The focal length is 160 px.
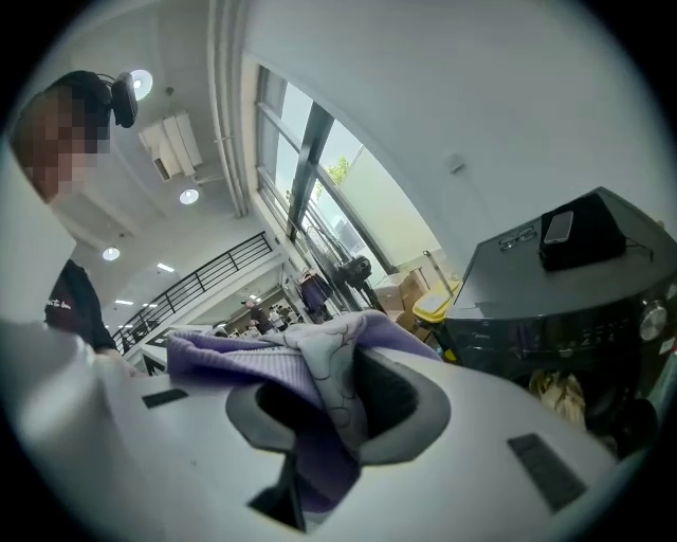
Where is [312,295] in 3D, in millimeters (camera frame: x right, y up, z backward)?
(-529, -631, -3414)

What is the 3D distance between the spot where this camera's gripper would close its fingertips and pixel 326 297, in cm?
346.1

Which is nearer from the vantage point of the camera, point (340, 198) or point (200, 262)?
point (340, 198)

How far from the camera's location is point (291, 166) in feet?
7.95

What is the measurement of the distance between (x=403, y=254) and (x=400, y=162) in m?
1.03

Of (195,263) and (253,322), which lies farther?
(195,263)

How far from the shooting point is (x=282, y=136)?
196.3 centimetres

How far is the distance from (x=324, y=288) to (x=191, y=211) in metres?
4.97

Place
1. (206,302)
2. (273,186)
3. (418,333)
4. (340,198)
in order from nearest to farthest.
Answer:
(418,333), (340,198), (273,186), (206,302)

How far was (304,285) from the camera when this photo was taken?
342.8 centimetres

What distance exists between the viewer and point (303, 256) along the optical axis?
4.17 metres

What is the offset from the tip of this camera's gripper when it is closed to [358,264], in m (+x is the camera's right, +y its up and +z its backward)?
(0.133, 0.070, -0.836)

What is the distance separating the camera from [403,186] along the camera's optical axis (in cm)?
96.9

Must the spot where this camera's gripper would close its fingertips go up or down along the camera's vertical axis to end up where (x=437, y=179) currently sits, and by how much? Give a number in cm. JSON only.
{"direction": "up", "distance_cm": 57.1}

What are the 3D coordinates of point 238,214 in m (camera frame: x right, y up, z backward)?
(-3.338, 1.787, -4.780)

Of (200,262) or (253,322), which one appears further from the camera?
(200,262)

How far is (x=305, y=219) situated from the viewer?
3.05 m

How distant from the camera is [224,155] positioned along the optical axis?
2.72 meters

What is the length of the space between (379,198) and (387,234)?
0.41 metres

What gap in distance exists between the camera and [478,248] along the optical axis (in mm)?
561

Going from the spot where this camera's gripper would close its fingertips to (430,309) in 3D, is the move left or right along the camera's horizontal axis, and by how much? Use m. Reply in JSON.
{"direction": "right", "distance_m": 0.616}

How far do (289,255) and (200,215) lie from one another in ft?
11.41

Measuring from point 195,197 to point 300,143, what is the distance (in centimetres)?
334.3

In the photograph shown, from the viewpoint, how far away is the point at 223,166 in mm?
2953

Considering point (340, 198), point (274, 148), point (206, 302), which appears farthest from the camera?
point (206, 302)

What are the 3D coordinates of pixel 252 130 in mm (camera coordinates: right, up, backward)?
(-1746, 2816, -2462)

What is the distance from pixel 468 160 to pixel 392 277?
1244mm
